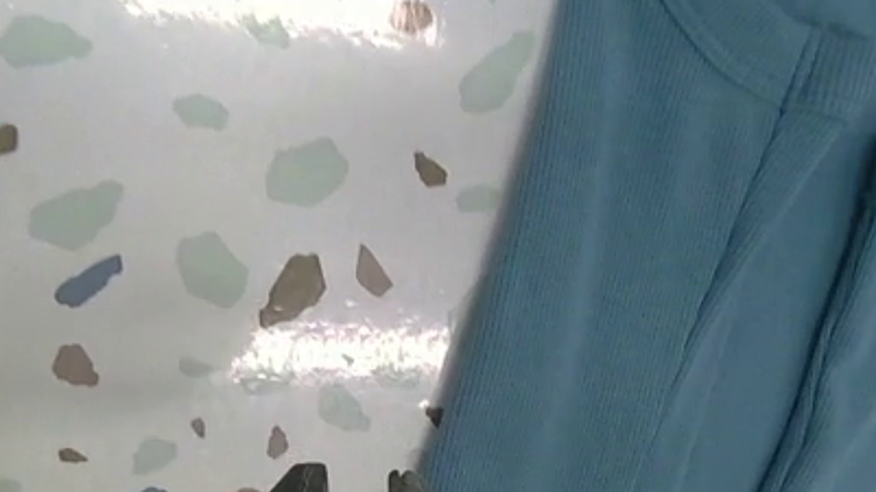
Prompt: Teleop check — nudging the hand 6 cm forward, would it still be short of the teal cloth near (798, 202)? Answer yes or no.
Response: Yes.

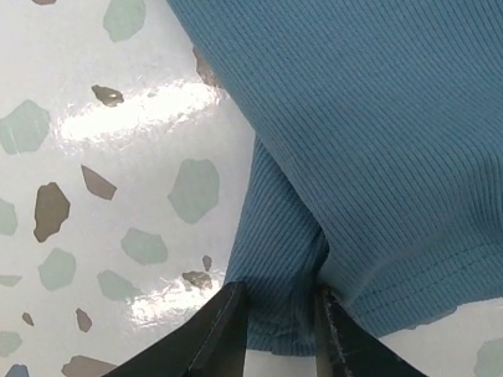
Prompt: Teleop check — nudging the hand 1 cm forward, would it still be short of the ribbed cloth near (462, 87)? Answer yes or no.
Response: Yes.

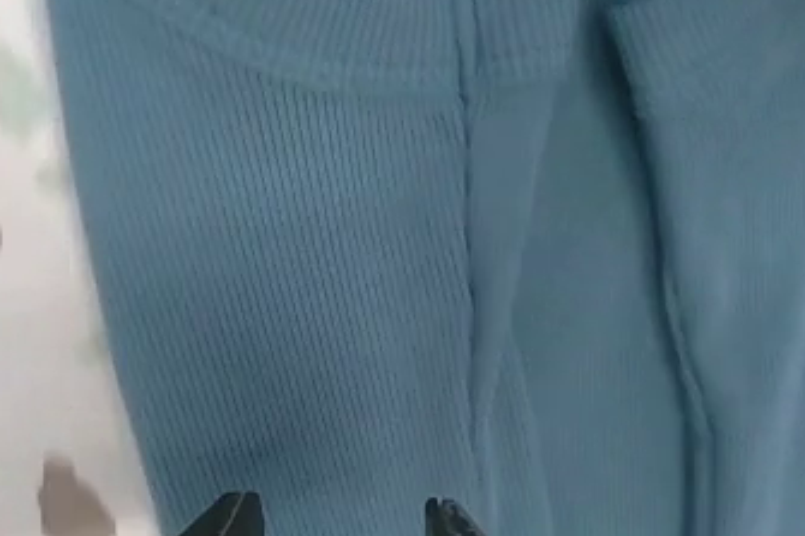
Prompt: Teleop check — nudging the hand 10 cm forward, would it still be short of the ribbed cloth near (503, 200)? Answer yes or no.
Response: No.

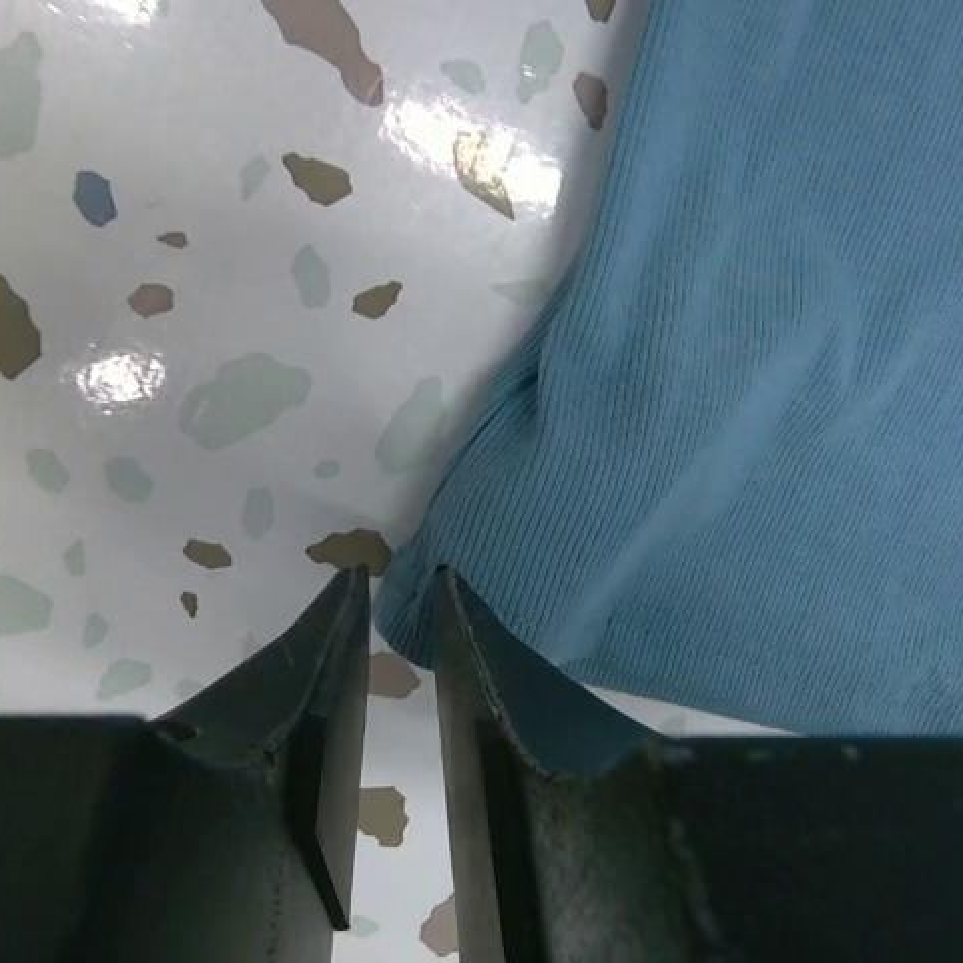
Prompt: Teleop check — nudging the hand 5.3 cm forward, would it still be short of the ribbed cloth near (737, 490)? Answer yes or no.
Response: No.

